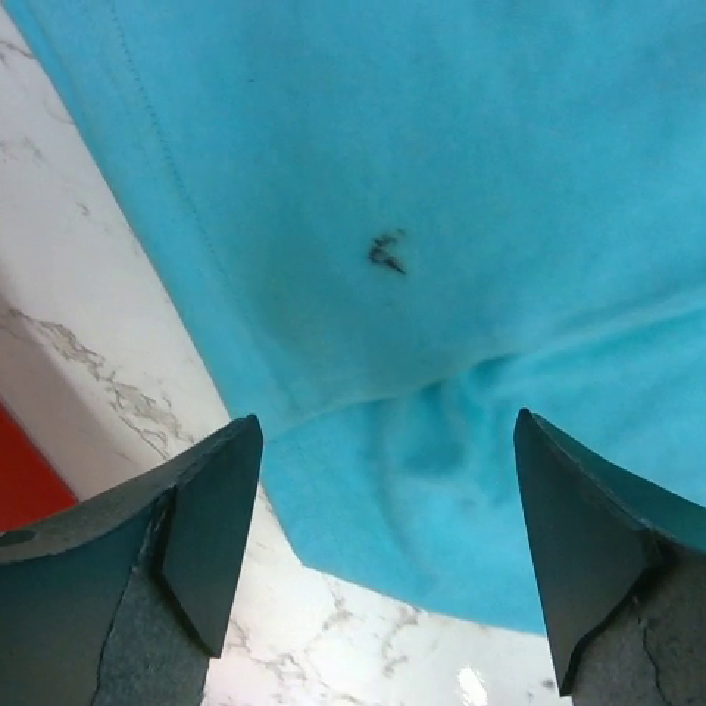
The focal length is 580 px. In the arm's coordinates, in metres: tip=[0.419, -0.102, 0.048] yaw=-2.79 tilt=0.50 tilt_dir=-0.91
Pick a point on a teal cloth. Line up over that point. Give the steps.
Teal cloth: pixel (422, 221)
Going straight down, the gripper lands at: (401, 377)
Gap right in the picture ≈ 0.006 m
Gap up in the picture ≈ 0.048 m
Picture right, in the arm's axes = (cos(yaw), sin(yaw)) = (cos(-2.79), sin(-2.79)) = (-0.939, -0.344)
Picture up, in the arm's axes = (-sin(yaw), cos(yaw)) = (0.344, -0.939)
Move = gap right * picture right + gap up * picture up = 0.006 * (-0.939, -0.344) + 0.048 * (0.344, -0.939) = (0.011, -0.047) m
Target = tip + move = (0.419, -0.102) + (0.011, -0.047) = (0.430, -0.149) m
Distance to move = sqrt(0.011^2 + (-0.047)^2) = 0.048 m
Lined up before moving (within 0.02 m)? 0.048 >= 0.02, so no
